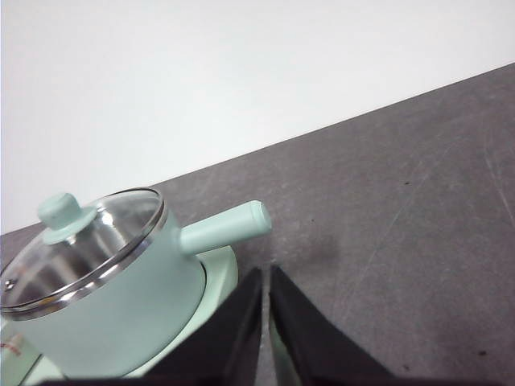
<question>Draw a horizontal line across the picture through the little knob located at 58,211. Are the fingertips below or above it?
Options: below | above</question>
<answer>below</answer>
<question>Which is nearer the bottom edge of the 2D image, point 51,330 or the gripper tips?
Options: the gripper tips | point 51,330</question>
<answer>point 51,330</answer>
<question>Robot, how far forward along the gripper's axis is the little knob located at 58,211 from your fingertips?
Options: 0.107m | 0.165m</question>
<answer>0.165m</answer>
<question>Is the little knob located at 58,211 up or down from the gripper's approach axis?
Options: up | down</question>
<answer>down</answer>
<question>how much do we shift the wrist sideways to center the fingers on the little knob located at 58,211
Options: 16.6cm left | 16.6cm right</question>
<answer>16.6cm left</answer>
